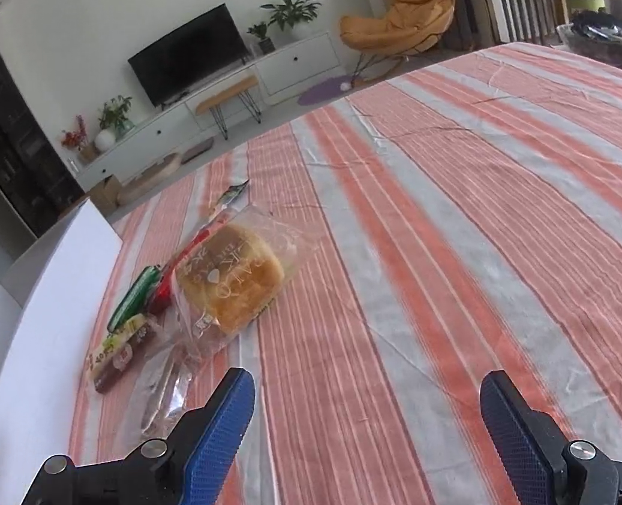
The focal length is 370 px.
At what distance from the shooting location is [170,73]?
2507mm

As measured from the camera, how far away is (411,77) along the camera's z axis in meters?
0.583

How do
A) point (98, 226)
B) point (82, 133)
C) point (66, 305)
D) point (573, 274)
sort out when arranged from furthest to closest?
point (82, 133) > point (98, 226) > point (66, 305) > point (573, 274)

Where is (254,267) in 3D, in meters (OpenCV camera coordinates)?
(-0.040, 0.010, 0.261)

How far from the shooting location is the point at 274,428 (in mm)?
215

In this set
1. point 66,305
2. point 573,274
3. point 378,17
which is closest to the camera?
point 573,274

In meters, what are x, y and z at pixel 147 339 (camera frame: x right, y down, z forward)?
(-0.157, 0.079, 0.321)

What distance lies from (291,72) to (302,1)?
0.593 meters

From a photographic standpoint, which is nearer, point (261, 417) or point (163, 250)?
point (261, 417)

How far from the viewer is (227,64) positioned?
8.405 feet

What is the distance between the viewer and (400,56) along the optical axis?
5.758 feet

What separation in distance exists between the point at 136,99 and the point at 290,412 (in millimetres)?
3062

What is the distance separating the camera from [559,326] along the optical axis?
0.588 feet

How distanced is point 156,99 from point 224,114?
609 mm

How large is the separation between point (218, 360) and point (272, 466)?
10.7 cm

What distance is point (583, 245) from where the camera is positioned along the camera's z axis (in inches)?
8.23

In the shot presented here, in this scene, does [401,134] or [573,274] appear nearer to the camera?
[573,274]

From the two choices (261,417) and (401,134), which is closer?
(261,417)

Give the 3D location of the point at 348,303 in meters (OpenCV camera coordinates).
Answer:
(0.027, 0.037, 0.267)

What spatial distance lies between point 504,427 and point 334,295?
0.201m

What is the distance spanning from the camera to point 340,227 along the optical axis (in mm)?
338

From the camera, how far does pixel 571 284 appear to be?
7.63 inches

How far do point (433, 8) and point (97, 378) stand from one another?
1.986 m
